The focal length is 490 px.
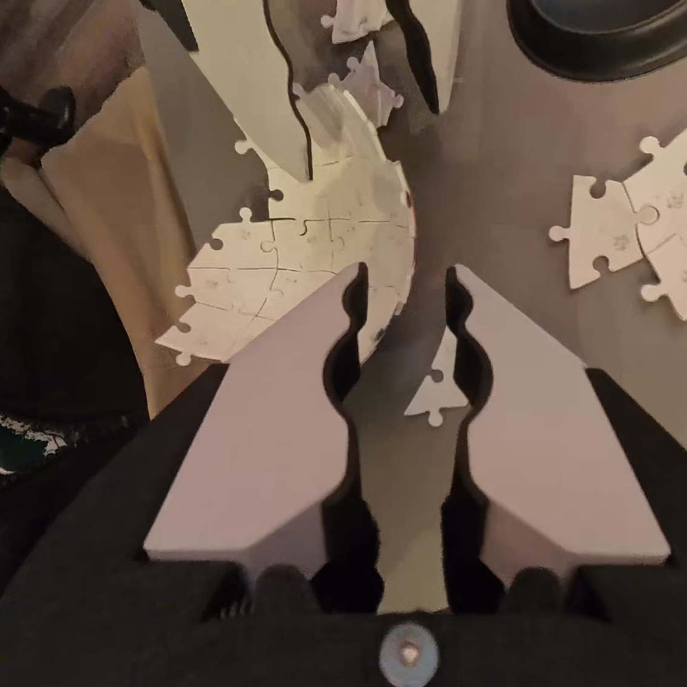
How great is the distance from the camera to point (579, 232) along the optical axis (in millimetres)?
164

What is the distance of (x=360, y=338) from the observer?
0.19 meters

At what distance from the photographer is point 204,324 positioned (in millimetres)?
223

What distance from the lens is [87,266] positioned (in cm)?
33.1

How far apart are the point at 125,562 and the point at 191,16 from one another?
13.6 centimetres

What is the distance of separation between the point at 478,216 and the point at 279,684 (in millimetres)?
176

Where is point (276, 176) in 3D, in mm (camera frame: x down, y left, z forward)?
(-78, 29, 228)

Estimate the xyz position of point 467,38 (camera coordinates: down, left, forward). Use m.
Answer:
(-0.131, -0.053, 0.197)

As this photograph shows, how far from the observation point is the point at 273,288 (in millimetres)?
224

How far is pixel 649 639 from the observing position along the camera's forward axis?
0.05 metres

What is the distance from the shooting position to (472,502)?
0.232 feet

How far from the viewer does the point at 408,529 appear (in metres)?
0.20

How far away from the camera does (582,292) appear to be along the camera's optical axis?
0.545 feet

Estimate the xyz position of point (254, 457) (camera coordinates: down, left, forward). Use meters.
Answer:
(0.017, 0.013, 0.079)
